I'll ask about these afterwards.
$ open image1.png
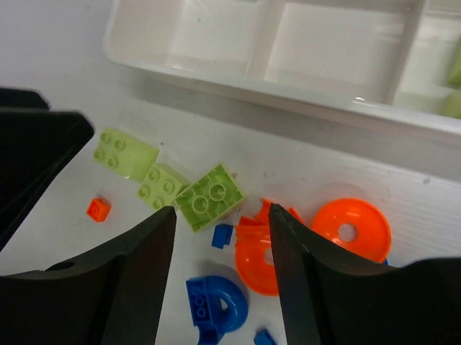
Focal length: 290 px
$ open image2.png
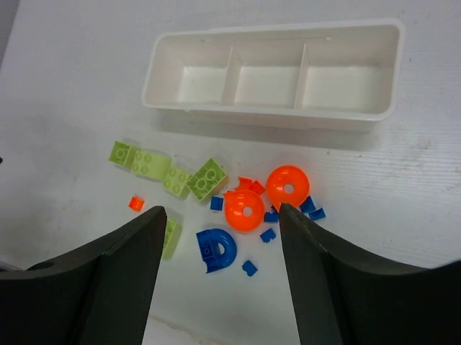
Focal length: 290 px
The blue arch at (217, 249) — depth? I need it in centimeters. About 33.3 centimeters
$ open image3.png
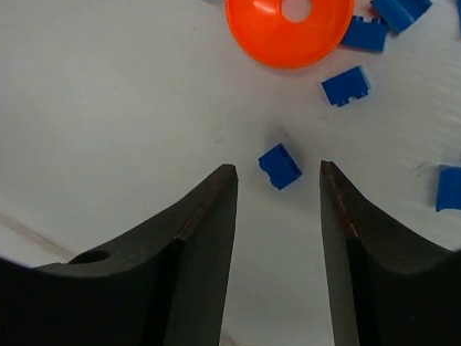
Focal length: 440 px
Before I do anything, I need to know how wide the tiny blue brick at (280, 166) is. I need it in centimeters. About 1.2 centimeters
